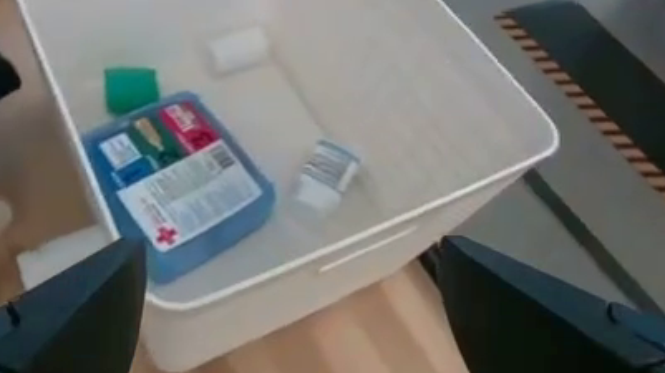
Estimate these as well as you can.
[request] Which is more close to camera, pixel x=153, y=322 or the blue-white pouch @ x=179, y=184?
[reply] Pretty sure it's pixel x=153, y=322.
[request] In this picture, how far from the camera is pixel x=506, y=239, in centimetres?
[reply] Close to 170.1 centimetres.
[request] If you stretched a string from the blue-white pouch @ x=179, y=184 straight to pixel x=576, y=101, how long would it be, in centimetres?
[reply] My estimate is 199.5 centimetres.
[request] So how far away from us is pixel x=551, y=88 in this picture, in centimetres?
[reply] Estimated at 214.5 centimetres.
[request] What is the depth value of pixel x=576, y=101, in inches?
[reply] The camera is 84.1 inches from pixel x=576, y=101.
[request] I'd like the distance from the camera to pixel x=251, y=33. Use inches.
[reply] Close to 23.8 inches.
